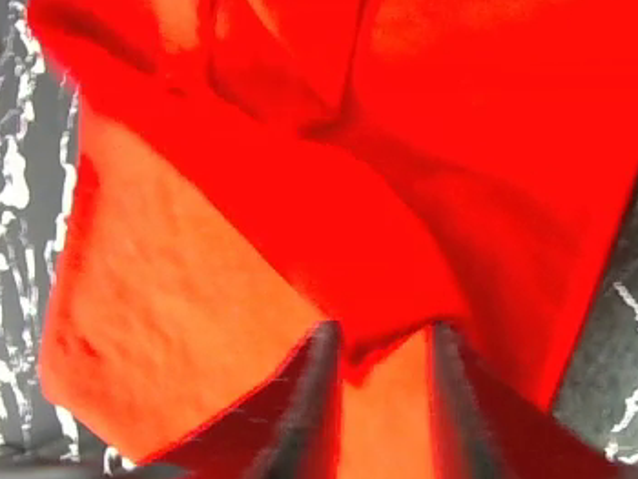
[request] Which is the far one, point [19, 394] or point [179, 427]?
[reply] Point [19, 394] is further.
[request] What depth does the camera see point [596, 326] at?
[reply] Close to 19.4 cm.
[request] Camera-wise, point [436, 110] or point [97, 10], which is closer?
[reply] Point [436, 110], I think.
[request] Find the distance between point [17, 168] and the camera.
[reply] 41.0 cm from the camera.
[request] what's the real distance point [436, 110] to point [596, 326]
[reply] My estimate is 7.8 cm.
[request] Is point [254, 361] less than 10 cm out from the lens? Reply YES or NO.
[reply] NO
